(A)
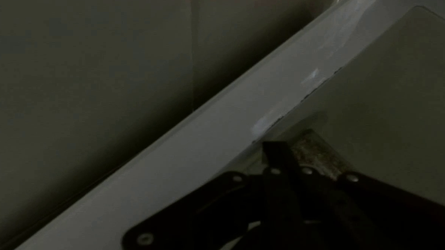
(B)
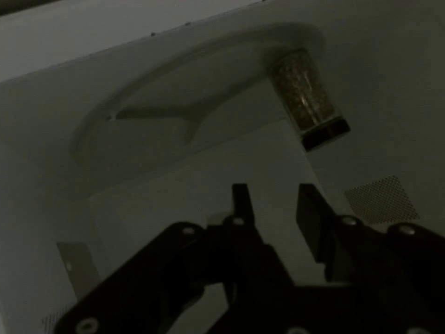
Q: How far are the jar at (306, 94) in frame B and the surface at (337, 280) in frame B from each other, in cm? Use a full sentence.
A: The real-world distance between the jar at (306, 94) in frame B and the surface at (337, 280) in frame B is approximately 21.6 cm.
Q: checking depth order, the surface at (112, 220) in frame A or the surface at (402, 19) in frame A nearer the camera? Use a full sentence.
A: Of the surface at (112, 220) in frame A and the surface at (402, 19) in frame A, the camera is closer to the surface at (112, 220) in frame A.
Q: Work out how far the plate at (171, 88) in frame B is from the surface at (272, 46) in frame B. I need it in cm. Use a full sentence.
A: The 3D distance between the plate at (171, 88) in frame B and the surface at (272, 46) in frame B comes to 9.4 cm.
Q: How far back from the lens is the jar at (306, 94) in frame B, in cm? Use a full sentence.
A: The range from the camera to the jar at (306, 94) in frame B is 31.0 cm.
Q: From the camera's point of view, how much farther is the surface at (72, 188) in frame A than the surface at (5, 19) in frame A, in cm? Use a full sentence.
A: Subtracting the depth of the surface at (5, 19) in frame A from that of the surface at (72, 188) in frame A gives 8.6 cm.
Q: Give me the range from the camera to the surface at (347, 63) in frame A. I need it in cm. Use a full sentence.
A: In camera coordinates, the surface at (347, 63) in frame A has a depth of 17.4 cm.
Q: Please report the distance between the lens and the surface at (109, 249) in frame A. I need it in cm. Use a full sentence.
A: The distance from the camera to the surface at (109, 249) in frame A is 13.3 cm.
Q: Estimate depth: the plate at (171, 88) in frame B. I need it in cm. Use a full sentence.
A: From where the picture was taken, the plate at (171, 88) in frame B is about 28.1 cm away.
